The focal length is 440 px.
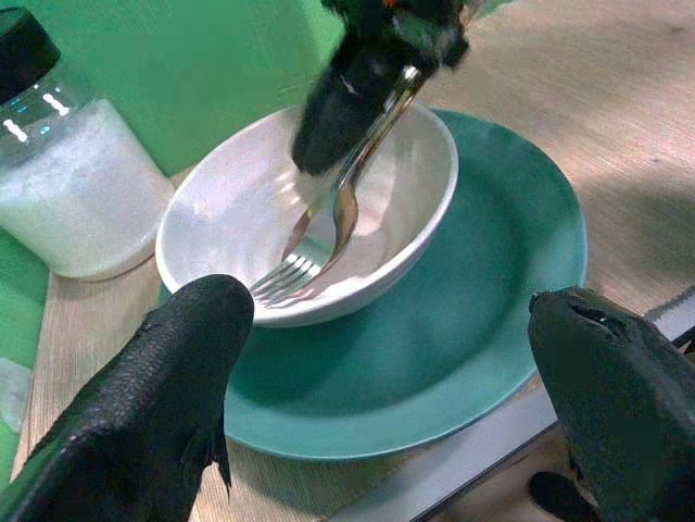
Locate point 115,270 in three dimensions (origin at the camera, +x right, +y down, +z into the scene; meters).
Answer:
(-0.164, 0.005, 0.309)

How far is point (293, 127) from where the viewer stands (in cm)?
26.9

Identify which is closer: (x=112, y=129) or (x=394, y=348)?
(x=394, y=348)

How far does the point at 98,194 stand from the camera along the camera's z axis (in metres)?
0.28

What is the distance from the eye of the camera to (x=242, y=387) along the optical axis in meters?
0.21

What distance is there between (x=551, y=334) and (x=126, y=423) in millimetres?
78

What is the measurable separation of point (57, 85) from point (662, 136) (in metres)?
0.36

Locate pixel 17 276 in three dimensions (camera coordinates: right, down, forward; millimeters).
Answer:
(-223, 9, 296)

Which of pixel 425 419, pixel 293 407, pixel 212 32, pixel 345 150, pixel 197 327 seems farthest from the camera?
pixel 212 32

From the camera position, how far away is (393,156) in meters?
0.24

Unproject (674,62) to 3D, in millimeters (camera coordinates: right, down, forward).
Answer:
(223, -138, 303)

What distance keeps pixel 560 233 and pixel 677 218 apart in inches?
2.73

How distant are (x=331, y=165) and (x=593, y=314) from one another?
17.2cm

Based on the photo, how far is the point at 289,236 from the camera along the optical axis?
0.854 feet

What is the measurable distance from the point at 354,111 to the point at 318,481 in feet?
0.54

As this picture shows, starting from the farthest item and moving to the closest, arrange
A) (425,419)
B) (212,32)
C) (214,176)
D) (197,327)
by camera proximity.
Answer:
(212,32)
(214,176)
(425,419)
(197,327)

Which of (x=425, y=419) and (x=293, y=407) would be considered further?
(x=293, y=407)

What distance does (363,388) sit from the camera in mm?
202

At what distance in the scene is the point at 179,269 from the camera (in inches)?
8.45

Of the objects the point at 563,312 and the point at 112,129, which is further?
the point at 112,129

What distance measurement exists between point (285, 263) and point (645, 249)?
18.3cm

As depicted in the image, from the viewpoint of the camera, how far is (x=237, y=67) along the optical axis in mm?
358

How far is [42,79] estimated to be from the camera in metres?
0.24
